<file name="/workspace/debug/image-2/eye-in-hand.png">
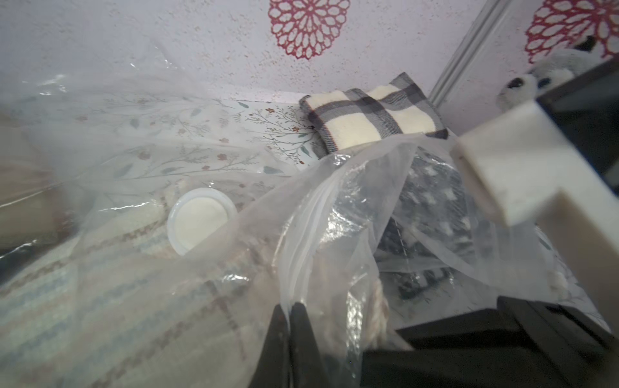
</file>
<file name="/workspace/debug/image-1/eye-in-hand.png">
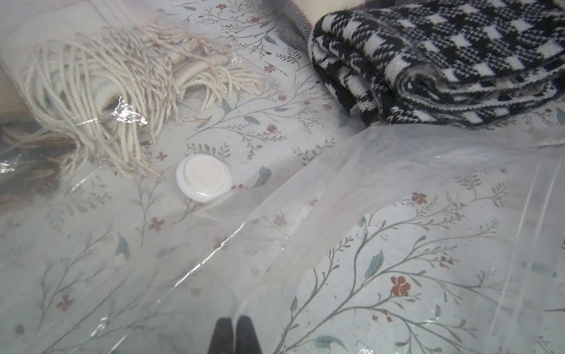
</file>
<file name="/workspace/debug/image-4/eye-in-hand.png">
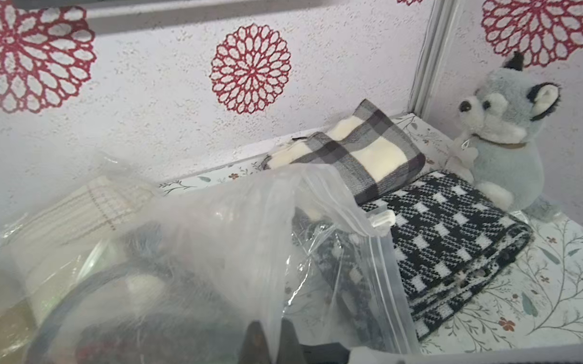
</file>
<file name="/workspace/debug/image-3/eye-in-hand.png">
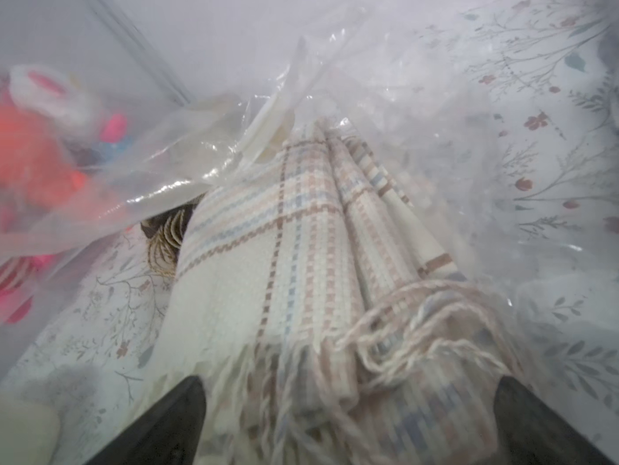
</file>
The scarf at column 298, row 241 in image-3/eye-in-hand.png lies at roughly 17.8 cm from the camera.
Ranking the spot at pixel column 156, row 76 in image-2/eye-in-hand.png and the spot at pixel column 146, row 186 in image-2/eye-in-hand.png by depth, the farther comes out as the spot at pixel column 156, row 76 in image-2/eye-in-hand.png.
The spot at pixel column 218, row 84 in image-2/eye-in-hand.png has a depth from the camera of 45.9 cm.
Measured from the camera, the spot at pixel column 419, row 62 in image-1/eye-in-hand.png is 25.3 cm away.
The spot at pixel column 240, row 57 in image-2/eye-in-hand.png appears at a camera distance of 44.2 cm.
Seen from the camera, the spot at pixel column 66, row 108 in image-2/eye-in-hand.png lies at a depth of 33.3 cm.
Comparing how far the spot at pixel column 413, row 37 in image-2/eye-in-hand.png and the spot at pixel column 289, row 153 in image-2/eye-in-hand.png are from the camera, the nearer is the spot at pixel column 289, row 153 in image-2/eye-in-hand.png.
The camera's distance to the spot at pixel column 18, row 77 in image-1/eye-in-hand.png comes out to 19.0 cm.
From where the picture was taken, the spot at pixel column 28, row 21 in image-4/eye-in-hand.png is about 39.9 cm away.
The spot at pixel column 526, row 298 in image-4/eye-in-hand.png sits 45.0 cm from the camera.
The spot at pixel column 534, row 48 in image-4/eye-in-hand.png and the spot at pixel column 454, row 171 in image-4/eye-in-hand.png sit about 26.7 cm from each other.
